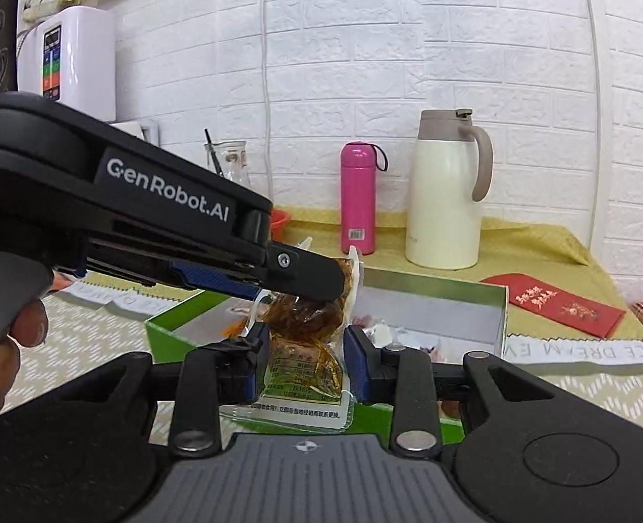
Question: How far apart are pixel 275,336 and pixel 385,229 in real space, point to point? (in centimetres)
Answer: I'd say 61.1 centimetres.

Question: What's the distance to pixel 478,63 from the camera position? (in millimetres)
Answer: The camera is 591 millimetres from pixel 478,63.

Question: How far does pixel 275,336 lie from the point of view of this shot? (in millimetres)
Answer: 143 millimetres, roughly.

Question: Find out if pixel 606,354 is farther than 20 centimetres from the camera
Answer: yes

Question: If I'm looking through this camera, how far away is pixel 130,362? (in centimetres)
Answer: I'd say 8.3 centimetres.

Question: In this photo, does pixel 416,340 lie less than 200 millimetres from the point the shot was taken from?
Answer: no

